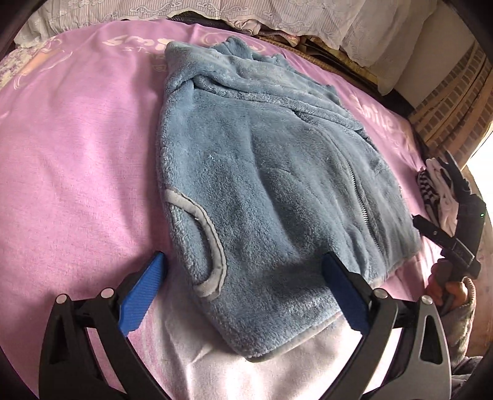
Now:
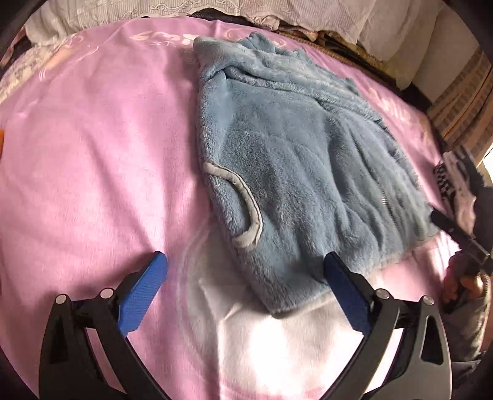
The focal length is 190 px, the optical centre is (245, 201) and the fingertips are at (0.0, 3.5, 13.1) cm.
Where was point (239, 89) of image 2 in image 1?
[207, 100]
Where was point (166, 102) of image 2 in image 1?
[128, 118]
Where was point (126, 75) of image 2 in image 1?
[91, 86]
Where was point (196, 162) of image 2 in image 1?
[156, 191]
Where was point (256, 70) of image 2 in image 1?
[227, 80]
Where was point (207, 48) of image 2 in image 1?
[177, 55]
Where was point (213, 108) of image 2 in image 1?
[175, 126]
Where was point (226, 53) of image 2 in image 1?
[195, 61]
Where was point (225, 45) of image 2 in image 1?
[196, 51]
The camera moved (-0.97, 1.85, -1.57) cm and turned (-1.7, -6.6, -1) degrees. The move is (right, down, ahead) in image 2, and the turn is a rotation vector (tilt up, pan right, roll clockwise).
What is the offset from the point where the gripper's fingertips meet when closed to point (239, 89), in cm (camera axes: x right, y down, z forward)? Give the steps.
In image 1: (207, 100)
Lens distortion: too large to triangulate
Estimated depth ≈ 18.3 cm
Right of the camera ≈ -0.7 cm
Down from the camera ≈ -12.5 cm
Offset = (right, down, depth) − fingertips = (-0.7, -12.5, 18.3) − (0.0, 3.5, 13.1) = (-0.7, -16.0, 5.2) cm
Is that point where the fingertips would close? no
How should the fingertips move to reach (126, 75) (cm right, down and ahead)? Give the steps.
In image 1: (91, 86)
Lens distortion: too large to triangulate
Estimated depth ≈ 15.6 cm
Right of the camera ≈ -14.3 cm
Down from the camera ≈ -15.2 cm
Offset = (right, down, depth) − fingertips = (-14.3, -15.2, 15.6) − (0.0, 3.5, 13.1) = (-14.3, -18.7, 2.5) cm
Is that point where the fingertips would close? no
